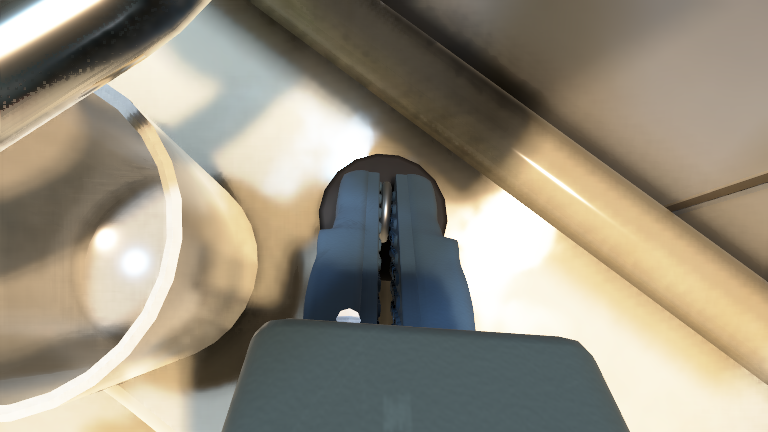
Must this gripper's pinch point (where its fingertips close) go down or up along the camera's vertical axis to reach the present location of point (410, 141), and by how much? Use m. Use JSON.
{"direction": "up", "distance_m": 0.023}

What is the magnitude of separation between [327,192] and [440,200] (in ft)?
0.117

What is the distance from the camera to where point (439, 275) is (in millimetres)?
116

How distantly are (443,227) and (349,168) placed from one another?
35 millimetres

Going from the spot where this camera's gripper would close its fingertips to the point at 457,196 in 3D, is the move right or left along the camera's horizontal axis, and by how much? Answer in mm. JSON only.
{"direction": "right", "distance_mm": 27}

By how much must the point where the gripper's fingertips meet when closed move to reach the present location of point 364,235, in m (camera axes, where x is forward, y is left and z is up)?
(-0.040, 0.005, -0.010)

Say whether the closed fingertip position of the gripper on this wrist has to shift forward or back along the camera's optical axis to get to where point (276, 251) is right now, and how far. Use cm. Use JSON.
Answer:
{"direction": "forward", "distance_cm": 3.5}

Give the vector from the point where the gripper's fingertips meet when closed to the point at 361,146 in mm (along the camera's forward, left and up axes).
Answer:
(42, 9, 21)

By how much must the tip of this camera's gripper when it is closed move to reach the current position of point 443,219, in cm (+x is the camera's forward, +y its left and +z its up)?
(0.6, -1.8, -0.7)

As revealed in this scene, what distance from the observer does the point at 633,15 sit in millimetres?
139

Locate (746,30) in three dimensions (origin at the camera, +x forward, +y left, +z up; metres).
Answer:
(0.122, -0.079, 0.041)

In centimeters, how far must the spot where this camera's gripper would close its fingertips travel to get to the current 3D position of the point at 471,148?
4.9

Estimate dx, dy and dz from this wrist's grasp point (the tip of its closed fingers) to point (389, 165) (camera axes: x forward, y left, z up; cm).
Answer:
(0.7, -0.1, 1.0)

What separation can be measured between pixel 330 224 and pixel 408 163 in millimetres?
31

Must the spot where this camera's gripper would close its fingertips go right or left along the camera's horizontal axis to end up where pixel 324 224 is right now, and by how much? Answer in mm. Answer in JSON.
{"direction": "left", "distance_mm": 19}

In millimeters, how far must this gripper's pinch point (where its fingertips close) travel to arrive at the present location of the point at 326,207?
19

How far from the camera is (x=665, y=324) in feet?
0.671

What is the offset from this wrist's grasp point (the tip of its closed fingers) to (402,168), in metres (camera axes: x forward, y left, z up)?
(0.007, -0.005, 0.010)

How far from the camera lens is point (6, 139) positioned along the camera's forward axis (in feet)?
0.242

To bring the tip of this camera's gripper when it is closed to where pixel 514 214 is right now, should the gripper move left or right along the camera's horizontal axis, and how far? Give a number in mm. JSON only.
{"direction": "right", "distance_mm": 49}
